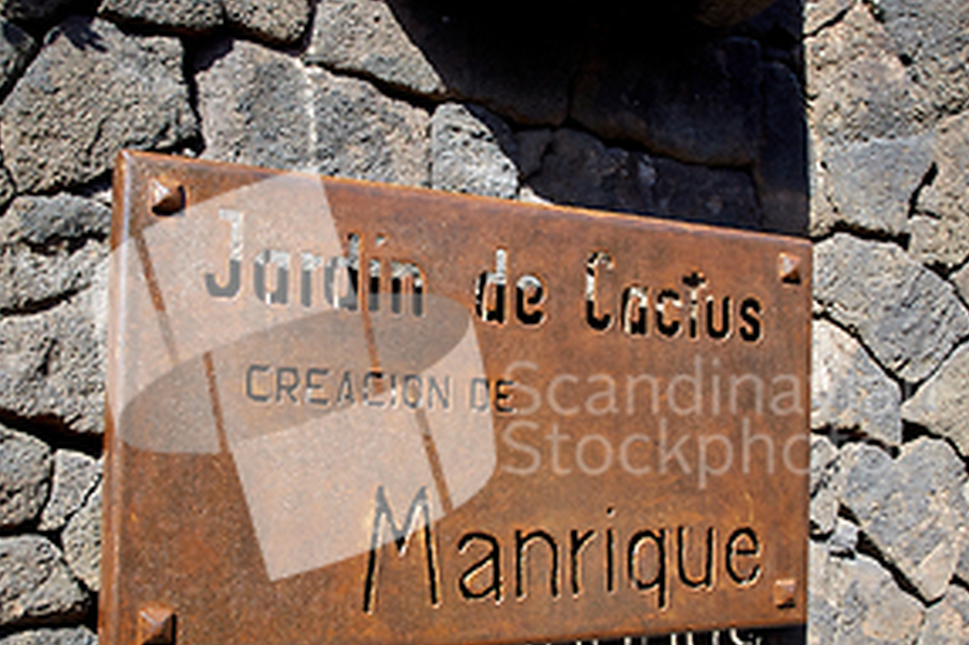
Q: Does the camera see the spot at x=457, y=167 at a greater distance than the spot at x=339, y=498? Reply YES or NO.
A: YES.
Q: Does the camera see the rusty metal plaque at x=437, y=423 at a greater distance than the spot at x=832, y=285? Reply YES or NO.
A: NO.
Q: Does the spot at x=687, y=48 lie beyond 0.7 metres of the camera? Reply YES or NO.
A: YES.
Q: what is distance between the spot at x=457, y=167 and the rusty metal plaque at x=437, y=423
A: ~0.35 metres.
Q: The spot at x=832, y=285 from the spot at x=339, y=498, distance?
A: ~0.80 metres.
